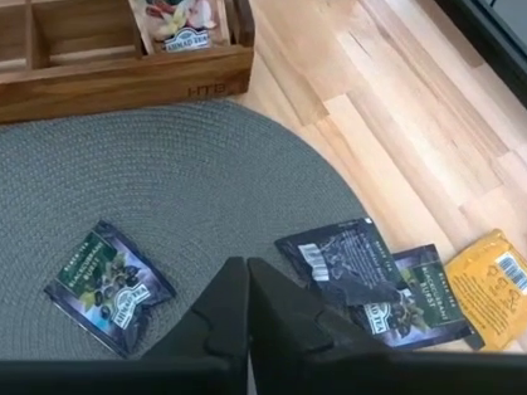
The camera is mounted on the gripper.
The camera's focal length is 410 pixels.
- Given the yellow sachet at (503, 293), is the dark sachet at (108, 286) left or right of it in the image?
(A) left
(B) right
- A
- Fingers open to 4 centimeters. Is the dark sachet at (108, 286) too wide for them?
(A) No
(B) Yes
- B
